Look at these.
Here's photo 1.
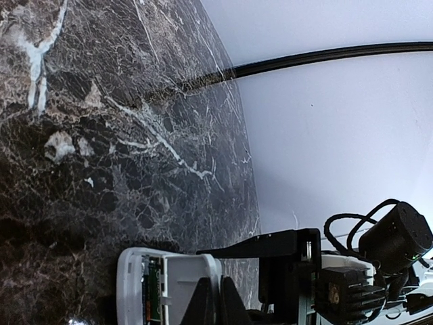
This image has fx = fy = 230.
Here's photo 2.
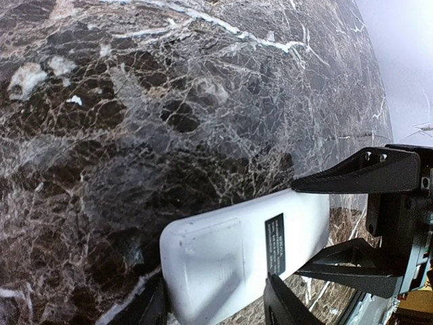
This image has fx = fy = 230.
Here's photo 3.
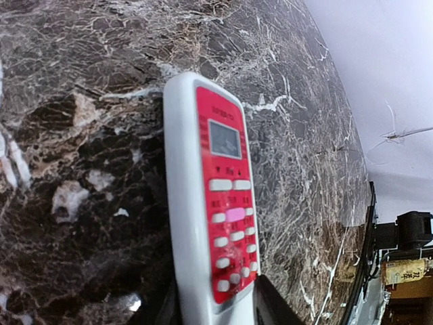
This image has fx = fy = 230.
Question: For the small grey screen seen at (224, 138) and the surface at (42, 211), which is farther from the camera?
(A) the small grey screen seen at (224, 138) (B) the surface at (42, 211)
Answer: A

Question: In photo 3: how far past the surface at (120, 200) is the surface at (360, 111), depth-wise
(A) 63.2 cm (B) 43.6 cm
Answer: B

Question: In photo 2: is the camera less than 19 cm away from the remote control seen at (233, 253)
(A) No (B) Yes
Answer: B

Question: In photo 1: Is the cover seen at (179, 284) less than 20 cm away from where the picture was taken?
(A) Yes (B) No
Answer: A

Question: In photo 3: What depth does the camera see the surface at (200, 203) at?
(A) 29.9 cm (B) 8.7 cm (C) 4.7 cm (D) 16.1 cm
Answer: B

